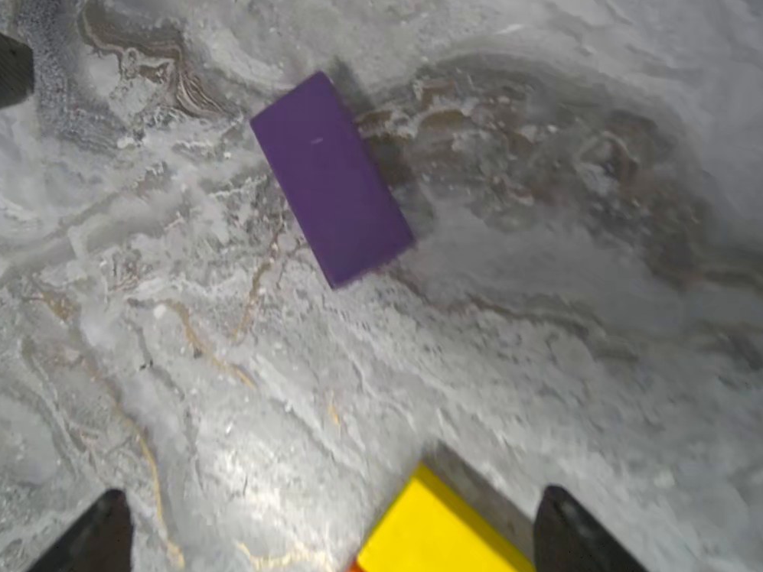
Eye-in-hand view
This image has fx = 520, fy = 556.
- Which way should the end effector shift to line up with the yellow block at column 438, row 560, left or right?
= right
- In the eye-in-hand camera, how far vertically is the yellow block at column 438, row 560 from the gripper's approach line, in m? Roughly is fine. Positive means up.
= -0.05
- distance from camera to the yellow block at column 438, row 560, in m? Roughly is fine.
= 0.14
